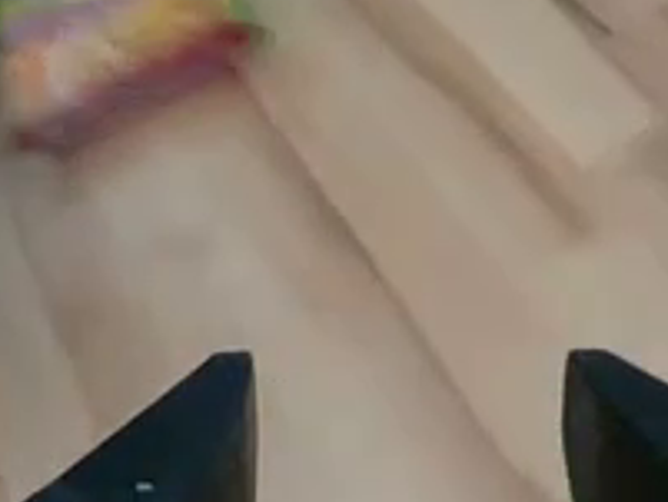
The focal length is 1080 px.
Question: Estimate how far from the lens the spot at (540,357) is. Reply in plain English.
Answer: 420 millimetres from the camera.

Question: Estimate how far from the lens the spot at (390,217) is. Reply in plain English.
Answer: 472 millimetres from the camera.

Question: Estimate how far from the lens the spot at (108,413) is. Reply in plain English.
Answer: 467 millimetres from the camera.

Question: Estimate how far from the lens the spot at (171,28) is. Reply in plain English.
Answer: 526 millimetres from the camera.

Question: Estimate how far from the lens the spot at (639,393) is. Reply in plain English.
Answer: 94 millimetres from the camera.

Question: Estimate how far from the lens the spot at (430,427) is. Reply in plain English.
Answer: 419 millimetres from the camera.

